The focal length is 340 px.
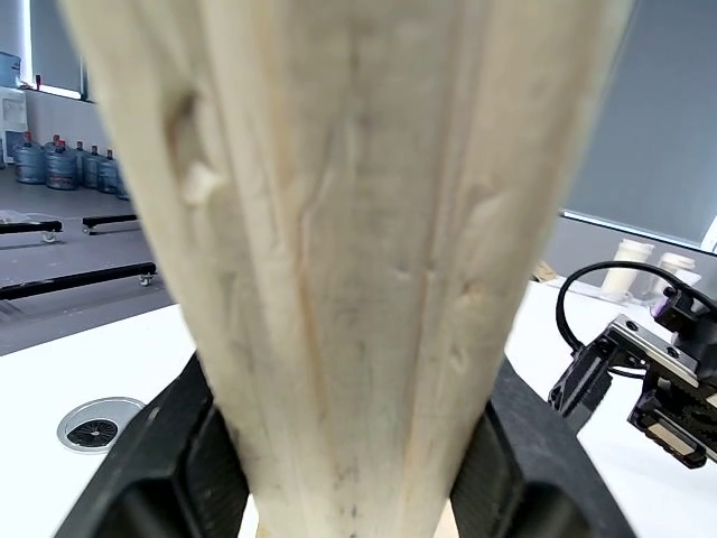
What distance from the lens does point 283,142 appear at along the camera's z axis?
1.61 inches

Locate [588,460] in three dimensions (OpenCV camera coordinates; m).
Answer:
(0.036, 0.026, 0.053)

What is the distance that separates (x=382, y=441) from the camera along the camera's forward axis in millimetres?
61

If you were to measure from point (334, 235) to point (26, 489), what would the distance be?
0.920ft

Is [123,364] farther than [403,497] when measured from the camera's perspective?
Yes

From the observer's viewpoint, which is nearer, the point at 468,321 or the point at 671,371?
the point at 468,321

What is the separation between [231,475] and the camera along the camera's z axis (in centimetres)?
6.5

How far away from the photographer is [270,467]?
0.065 meters

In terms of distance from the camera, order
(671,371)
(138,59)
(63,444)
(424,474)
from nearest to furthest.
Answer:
(138,59) → (424,474) → (671,371) → (63,444)

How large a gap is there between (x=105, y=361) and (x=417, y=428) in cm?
35.8

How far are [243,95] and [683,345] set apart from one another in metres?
0.258

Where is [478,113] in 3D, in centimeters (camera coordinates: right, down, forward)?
(1.4, -2.1, 4.0)

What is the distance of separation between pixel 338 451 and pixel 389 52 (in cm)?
6.1

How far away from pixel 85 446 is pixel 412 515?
267mm

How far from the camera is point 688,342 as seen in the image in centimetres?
19.3

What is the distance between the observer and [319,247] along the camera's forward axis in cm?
4.7

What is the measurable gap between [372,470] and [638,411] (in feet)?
0.673

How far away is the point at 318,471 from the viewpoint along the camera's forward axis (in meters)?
0.065

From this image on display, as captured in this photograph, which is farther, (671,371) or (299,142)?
(671,371)

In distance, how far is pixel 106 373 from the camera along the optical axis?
305mm

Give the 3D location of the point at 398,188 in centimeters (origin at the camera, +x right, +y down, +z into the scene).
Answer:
(0.5, -1.3, 4.4)

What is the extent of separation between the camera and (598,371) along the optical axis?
188 mm

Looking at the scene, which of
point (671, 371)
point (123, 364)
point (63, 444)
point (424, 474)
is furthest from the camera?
point (123, 364)
